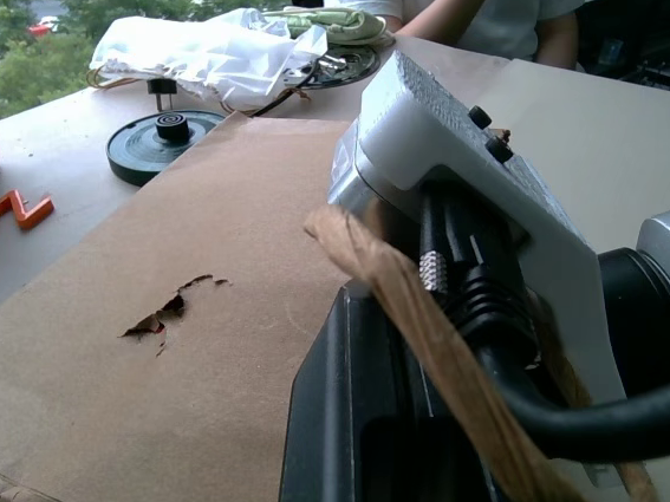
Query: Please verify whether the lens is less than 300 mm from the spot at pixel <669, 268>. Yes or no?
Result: Yes.
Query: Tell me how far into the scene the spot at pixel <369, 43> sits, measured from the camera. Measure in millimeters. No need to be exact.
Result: 675 mm.
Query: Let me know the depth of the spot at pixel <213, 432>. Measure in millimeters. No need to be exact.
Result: 104 mm.
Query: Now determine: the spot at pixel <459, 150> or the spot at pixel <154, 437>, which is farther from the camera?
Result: The spot at pixel <154, 437>.
